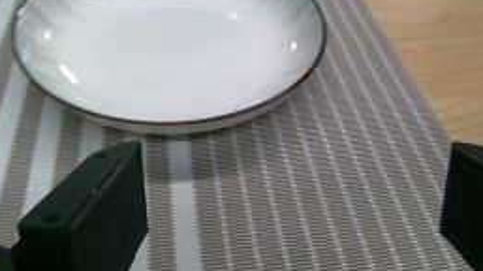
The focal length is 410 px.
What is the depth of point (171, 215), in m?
0.193
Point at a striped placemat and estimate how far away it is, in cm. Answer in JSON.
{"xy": [299, 270], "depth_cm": 18.1}
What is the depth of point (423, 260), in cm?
18.9
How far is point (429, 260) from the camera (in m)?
0.189
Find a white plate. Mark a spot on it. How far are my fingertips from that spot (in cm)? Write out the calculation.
Where the fingertips would meet: pixel (294, 170), depth ≈ 11.4 cm
White plate: pixel (170, 34), depth ≈ 27.3 cm
Forward = object depth - fingertip depth = 27.3 - 11.4 = 15.9 cm
Right of the fingertips ≈ -6.9 cm
Down from the fingertips ≈ -8.0 cm
Straight-line distance = √(forward² + right² + down²) = √(15.9² + (-6.9)² + (-8.0)²) = 19.1 cm
